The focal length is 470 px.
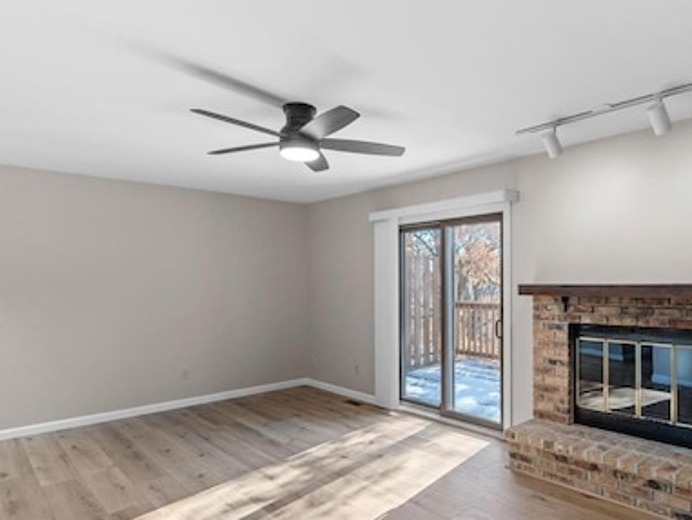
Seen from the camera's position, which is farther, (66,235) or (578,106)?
(66,235)

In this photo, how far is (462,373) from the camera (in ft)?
16.1

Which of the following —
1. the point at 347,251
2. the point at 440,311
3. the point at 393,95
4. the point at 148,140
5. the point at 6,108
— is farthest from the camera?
the point at 347,251

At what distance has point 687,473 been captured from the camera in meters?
2.49

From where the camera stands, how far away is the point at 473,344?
15.4 ft

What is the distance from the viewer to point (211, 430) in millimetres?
4757

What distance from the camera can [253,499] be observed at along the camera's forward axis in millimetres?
3234

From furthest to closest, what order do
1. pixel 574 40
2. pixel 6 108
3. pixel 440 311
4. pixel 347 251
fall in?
pixel 347 251 → pixel 440 311 → pixel 6 108 → pixel 574 40

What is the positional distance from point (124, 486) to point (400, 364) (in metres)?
2.78

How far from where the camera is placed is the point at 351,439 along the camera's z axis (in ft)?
14.1

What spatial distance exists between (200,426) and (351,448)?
1695 mm

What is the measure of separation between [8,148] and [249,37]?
3.09 metres

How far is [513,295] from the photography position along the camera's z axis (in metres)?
4.03

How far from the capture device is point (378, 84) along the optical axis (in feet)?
8.74

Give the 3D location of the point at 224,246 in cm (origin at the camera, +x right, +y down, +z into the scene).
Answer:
(-142, -15, 602)

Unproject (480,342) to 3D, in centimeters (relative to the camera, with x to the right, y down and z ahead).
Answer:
(140, 85, 464)

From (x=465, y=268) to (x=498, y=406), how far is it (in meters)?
1.41

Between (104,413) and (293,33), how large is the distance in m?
4.58

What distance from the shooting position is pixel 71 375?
16.7 ft

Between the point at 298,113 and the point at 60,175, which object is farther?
the point at 60,175

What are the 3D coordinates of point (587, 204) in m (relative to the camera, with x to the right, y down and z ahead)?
(1.93, -0.44, 3.52)

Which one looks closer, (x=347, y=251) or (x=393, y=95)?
(x=393, y=95)

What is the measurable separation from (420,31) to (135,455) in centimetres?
394
